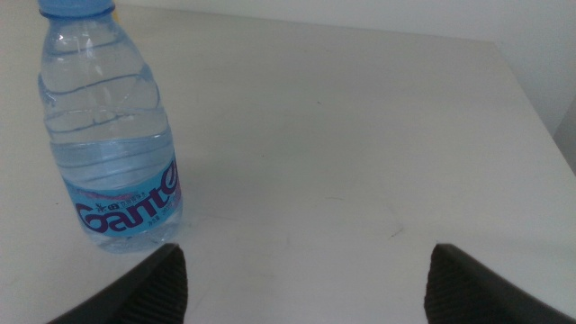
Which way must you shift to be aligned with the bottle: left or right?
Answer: Left.
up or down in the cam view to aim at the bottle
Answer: Direction: up.
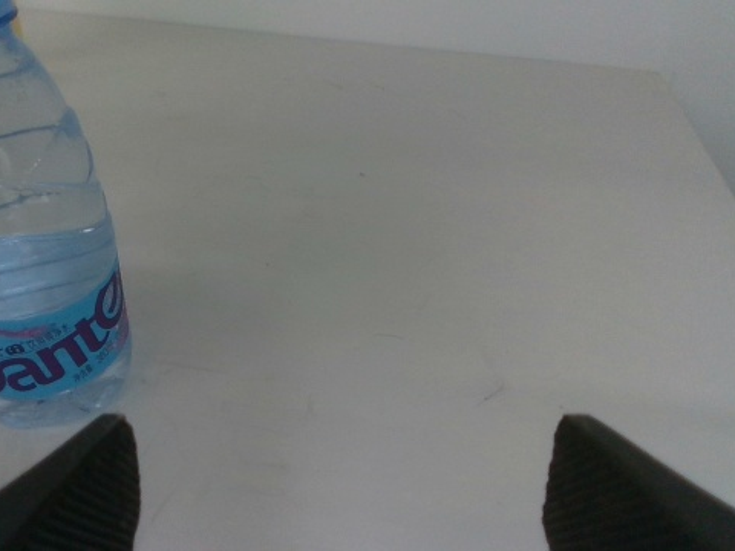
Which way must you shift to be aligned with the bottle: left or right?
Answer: Left.
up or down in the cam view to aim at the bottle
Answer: Direction: up.
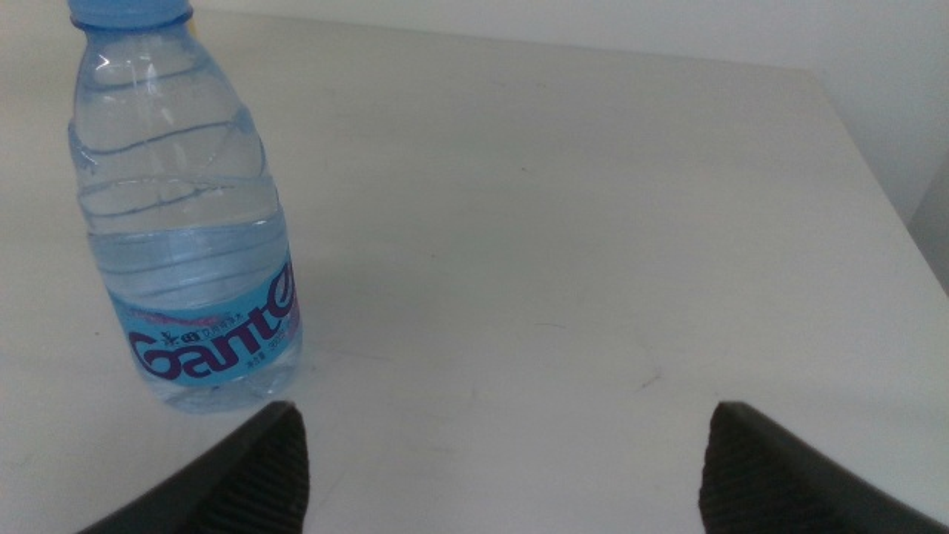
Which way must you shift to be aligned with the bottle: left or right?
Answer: Left.
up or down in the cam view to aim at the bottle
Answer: Direction: up.
